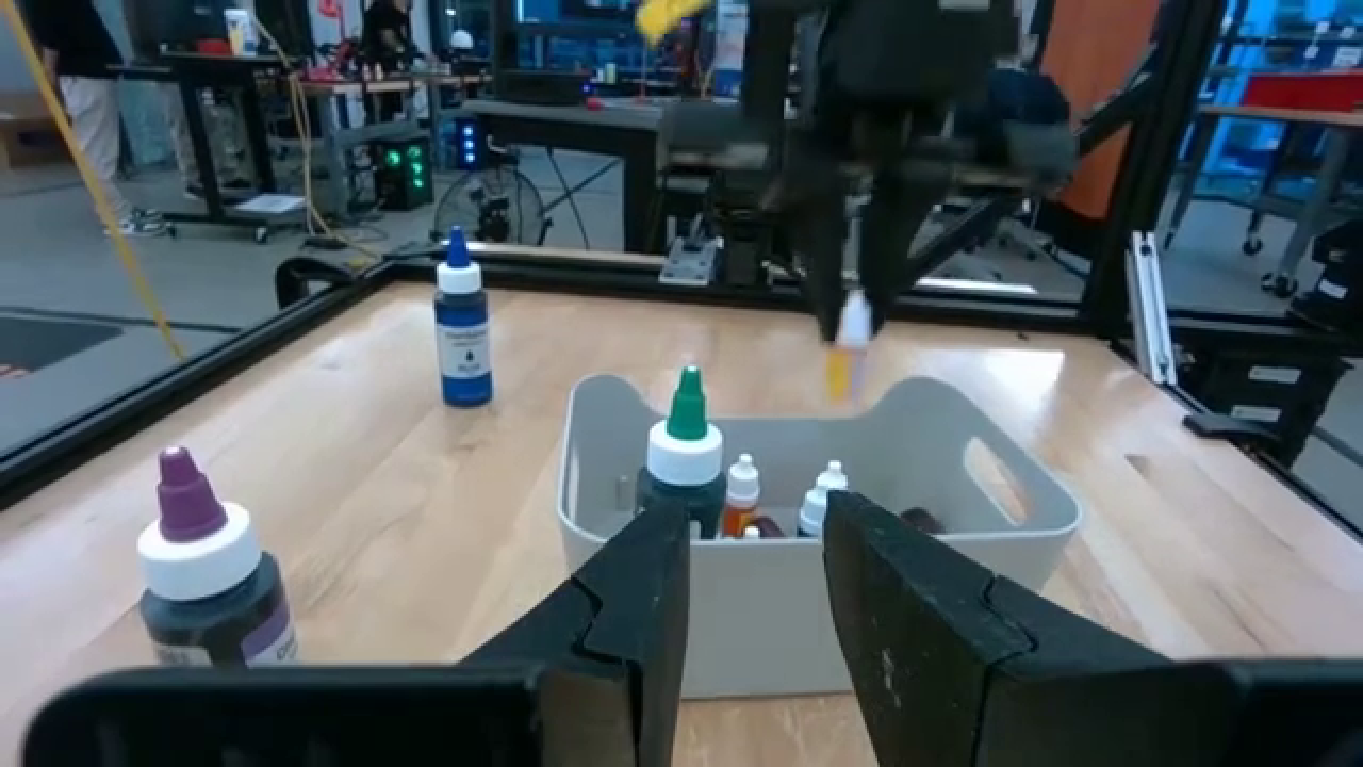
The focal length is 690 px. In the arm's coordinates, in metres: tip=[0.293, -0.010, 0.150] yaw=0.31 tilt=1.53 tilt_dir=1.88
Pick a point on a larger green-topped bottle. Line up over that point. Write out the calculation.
Larger green-topped bottle: pixel (682, 435)
Going straight down, the gripper lands: below the picture
Error right in the picture ≈ -0.009 m
Error up in the picture ≈ 0.131 m
Picture right, in the arm's axes = (cos(yaw), sin(yaw)) = (cos(0.31), sin(0.31)) = (0.952, 0.305)
Picture up, in the arm's axes = (-sin(yaw), cos(yaw)) = (-0.305, 0.952)
Move = error right × picture right + error up × picture up = -0.009 × (0.952, 0.305) + 0.131 × (-0.305, 0.952) = (-0.049, 0.122) m
New position = tip + move = (0.293, -0.010) + (-0.049, 0.122) = (0.244, 0.112) m
Distance to move = √((-0.049)² + 0.122²) = 0.131 m
Lined up before the move (within 0.02 m)? 0.131 ≥ 0.02, so no
